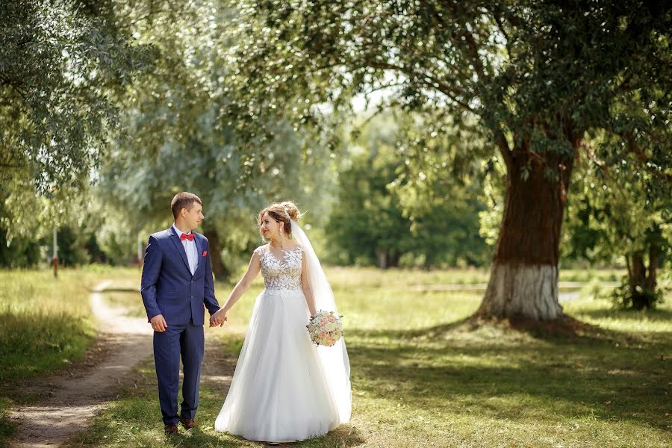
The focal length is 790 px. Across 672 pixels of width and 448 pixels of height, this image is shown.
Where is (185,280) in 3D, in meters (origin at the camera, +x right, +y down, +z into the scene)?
(-1.32, 0.49, 6.89)

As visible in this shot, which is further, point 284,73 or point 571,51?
point 284,73

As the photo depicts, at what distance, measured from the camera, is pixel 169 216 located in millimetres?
30703

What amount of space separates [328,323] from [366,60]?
952 centimetres

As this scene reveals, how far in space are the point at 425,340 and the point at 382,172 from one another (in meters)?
40.6

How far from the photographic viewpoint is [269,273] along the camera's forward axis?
24.6 ft

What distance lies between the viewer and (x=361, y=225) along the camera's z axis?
56.9 metres

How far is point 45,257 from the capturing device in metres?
38.6

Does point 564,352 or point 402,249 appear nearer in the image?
point 564,352

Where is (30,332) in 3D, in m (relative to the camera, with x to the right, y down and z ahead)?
(-4.96, 1.76, 12.77)

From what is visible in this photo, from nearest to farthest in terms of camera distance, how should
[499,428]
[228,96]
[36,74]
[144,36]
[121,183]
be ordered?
[499,428], [36,74], [144,36], [228,96], [121,183]

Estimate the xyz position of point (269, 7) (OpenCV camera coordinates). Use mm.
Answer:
(-1199, -3890, 14094)

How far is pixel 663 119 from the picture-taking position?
11.4m

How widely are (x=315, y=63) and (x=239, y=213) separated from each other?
1321 cm

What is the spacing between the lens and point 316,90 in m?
16.5

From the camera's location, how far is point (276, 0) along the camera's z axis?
14.4 meters

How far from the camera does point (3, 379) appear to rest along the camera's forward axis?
9.80 metres

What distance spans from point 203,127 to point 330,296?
2041 centimetres

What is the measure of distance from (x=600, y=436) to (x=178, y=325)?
4.21 metres

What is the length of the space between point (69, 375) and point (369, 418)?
4.57 metres

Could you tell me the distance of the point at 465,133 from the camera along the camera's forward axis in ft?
68.6

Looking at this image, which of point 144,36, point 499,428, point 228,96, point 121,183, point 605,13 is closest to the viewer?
point 499,428

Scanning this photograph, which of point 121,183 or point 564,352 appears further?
point 121,183
